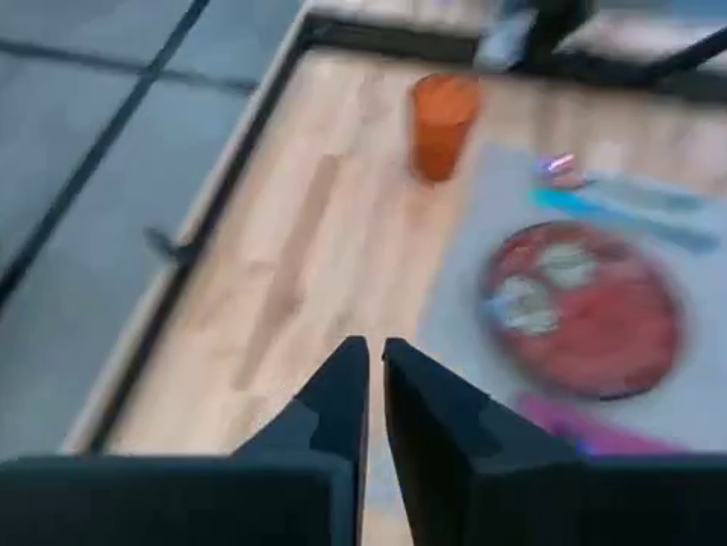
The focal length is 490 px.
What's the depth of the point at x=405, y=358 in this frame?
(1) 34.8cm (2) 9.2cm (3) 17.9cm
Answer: 2
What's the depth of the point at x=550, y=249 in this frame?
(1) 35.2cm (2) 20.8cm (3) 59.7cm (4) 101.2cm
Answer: 3
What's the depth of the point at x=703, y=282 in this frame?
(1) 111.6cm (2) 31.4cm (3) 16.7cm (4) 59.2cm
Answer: 4
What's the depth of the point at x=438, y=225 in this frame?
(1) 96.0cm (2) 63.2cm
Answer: 2
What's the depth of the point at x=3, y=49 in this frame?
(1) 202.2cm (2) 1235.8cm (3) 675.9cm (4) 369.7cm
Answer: 1
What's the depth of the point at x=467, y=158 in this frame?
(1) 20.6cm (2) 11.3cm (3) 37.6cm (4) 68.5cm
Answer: 4
